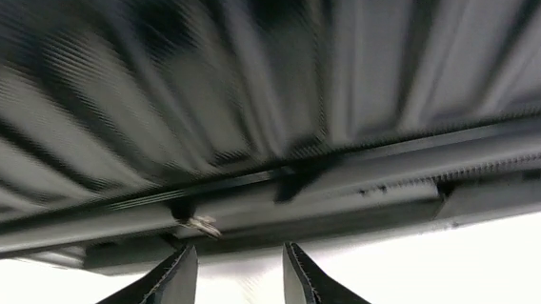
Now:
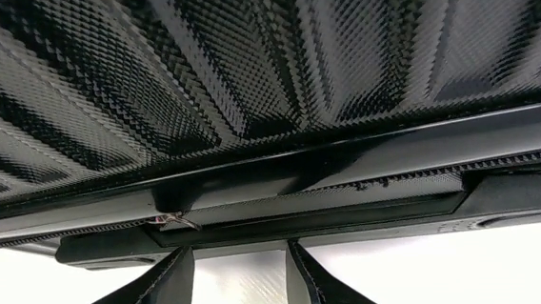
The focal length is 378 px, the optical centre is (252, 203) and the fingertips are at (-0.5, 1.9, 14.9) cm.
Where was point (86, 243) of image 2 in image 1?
[110, 251]
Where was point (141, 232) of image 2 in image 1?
[161, 239]
